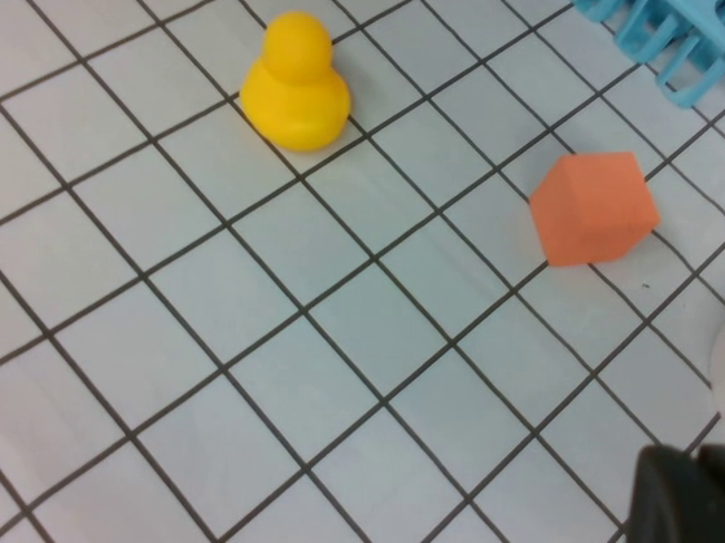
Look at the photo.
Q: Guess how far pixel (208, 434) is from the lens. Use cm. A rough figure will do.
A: Depth: 29 cm.
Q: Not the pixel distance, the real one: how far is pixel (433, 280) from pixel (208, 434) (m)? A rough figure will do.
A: Somewhere around 0.12 m.
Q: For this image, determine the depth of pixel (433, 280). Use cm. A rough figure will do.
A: About 34 cm.
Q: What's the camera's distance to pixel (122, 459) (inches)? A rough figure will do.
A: About 11 in from the camera.
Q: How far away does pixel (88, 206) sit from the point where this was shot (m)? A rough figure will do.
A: It's roughly 0.32 m from the lens.
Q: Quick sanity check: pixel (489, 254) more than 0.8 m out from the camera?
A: no
